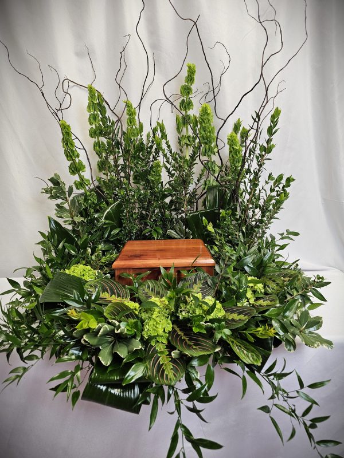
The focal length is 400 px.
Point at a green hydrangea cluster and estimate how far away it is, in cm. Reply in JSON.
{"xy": [200, 307], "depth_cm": 81.3}
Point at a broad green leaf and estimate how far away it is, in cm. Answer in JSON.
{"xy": [116, 395], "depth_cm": 73.1}
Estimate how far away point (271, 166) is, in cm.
129.4
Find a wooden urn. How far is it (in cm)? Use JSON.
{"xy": [161, 258], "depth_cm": 95.0}
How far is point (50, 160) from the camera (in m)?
1.261
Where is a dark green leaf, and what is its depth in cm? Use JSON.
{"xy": [61, 288], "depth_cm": 84.2}
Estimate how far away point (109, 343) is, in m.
0.759
